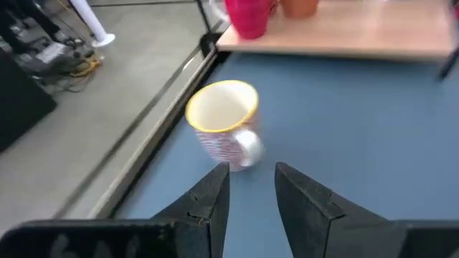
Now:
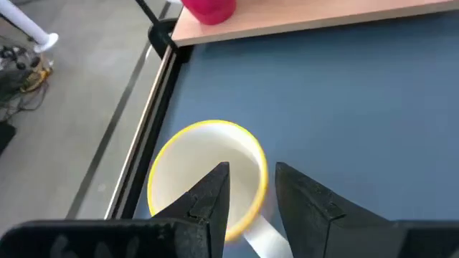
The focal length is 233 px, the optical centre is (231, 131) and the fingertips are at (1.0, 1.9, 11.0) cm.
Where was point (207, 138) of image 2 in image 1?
[222, 95]
